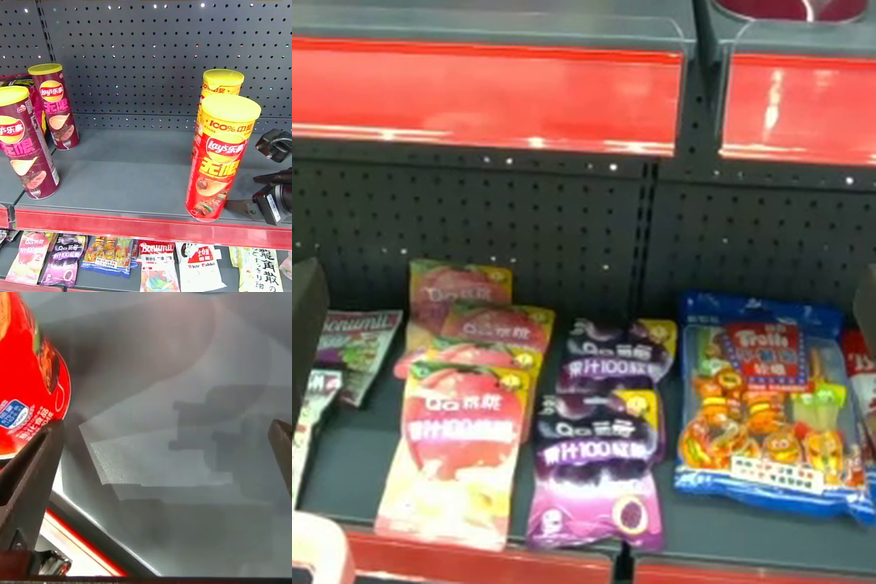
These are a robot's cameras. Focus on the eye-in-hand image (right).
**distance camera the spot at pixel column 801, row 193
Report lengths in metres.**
about 0.653 m

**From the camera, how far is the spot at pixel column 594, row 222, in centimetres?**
about 68.9 cm

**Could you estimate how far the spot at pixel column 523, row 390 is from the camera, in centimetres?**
about 61.9 cm

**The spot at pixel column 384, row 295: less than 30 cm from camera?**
no

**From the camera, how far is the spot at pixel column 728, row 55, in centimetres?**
about 27.0 cm

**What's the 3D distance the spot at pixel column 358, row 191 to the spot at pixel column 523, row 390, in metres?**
about 0.269 m

